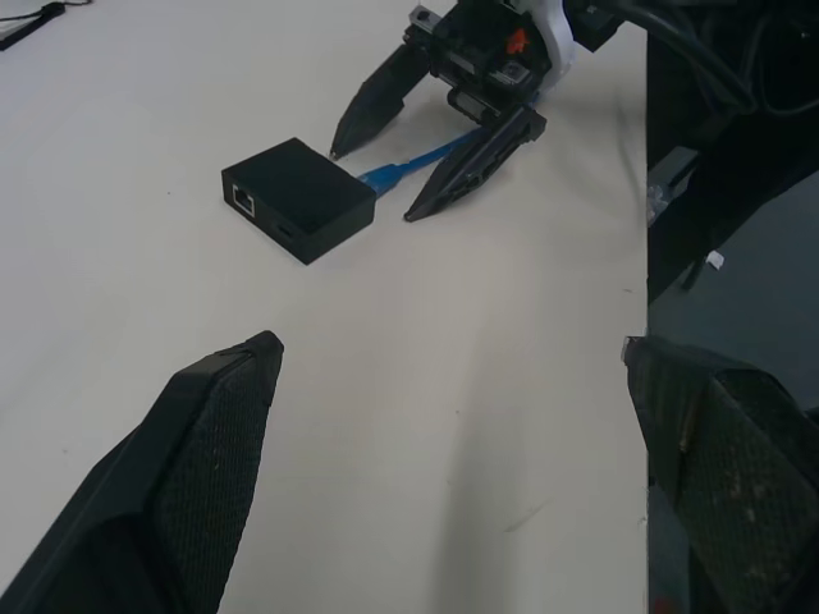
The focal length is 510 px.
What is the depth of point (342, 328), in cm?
20.2
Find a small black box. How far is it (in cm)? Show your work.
Location: (309, 205)
Edge pixels: (250, 157), (350, 236)
Span in the image = sqrt((350 - 250)^2 + (236 - 157)^2) = 127 px
Physical span: about 5.8 cm
Distance = focal length * physical span / span in the image = 510 * 5.8 / 127 = 23.3 cm
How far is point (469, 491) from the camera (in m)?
0.17
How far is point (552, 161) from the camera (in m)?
0.30
